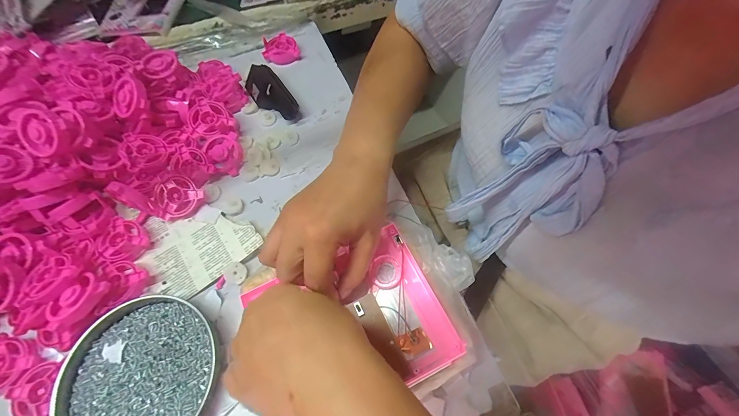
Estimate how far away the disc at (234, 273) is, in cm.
33.1
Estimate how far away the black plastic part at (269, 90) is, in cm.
43.3
